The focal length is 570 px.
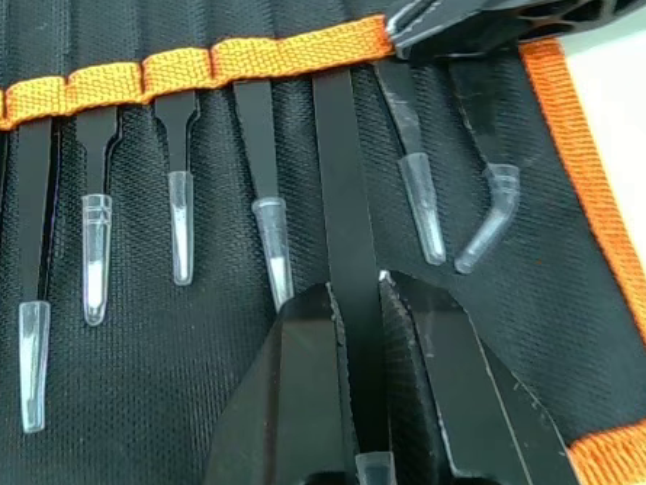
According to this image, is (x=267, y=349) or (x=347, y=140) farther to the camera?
(x=347, y=140)

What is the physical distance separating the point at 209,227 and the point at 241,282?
13 mm

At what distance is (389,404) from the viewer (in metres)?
0.09

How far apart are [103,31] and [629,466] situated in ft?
0.45

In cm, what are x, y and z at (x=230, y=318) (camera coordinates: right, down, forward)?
(-1.8, 1.5, 11.0)

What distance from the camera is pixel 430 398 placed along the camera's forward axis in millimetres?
66

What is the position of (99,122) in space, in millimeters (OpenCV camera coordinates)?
(-47, -25, 119)

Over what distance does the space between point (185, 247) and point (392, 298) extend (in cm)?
4.5

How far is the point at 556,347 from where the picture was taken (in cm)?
10.8

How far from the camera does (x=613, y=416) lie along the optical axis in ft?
0.34

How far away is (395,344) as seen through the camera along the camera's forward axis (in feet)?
0.28

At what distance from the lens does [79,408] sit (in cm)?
10.6

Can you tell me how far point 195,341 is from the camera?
0.358 feet

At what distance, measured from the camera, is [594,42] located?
5.21 inches

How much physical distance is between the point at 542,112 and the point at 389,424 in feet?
0.24

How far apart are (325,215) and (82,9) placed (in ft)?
0.25

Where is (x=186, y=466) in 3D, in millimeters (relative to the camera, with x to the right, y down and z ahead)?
(-25, 41, 103)

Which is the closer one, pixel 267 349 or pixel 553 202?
pixel 267 349

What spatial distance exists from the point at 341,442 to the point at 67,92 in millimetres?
99

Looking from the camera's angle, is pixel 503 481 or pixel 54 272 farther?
pixel 54 272

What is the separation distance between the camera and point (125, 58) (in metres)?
0.12
